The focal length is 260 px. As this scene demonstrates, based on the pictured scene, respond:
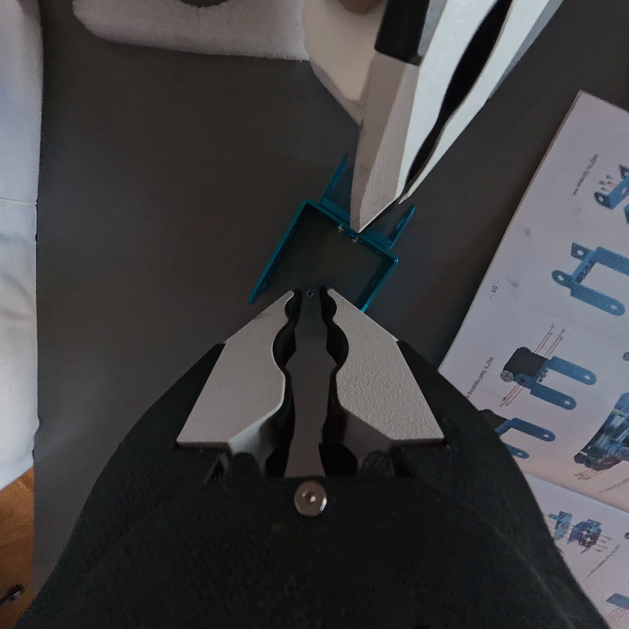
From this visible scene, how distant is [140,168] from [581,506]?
35.9 centimetres

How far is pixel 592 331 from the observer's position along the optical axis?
0.152 m

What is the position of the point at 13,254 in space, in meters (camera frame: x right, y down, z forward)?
(-0.172, -0.034, 0.151)

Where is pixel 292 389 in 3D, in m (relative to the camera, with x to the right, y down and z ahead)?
(-0.015, 0.050, 0.176)

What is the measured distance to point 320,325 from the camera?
6.57 inches

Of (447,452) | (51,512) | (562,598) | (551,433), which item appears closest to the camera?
(562,598)

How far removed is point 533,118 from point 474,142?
0.030m

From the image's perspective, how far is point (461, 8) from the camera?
0.212 feet

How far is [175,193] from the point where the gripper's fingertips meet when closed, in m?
0.098

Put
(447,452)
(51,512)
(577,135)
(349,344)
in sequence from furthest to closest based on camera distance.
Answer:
(51,512)
(577,135)
(349,344)
(447,452)

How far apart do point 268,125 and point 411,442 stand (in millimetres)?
163

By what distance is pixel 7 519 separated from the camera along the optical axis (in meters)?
1.610

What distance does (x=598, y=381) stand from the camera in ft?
0.506

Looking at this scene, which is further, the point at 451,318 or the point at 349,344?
the point at 451,318

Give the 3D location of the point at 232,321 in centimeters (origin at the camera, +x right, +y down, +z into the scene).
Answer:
(-5.2, 0.5, 16.9)

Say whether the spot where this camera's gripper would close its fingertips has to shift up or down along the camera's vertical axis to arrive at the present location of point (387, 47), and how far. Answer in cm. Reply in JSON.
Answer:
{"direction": "up", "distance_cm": 5.8}

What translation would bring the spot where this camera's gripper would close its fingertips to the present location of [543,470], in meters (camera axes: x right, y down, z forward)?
(0.152, 0.116, 0.020)

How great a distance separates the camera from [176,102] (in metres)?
0.144

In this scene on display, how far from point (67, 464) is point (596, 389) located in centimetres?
35.8

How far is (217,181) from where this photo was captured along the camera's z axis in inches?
5.96

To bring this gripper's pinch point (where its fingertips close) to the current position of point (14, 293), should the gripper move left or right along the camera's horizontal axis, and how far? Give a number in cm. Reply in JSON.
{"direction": "left", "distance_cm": 17.4}

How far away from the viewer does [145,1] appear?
0.409ft

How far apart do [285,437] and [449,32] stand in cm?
20.3

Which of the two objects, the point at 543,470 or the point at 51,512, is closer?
the point at 543,470

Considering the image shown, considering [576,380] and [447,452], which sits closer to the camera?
[447,452]

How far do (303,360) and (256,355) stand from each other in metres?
0.085

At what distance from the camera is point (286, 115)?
14.2 cm
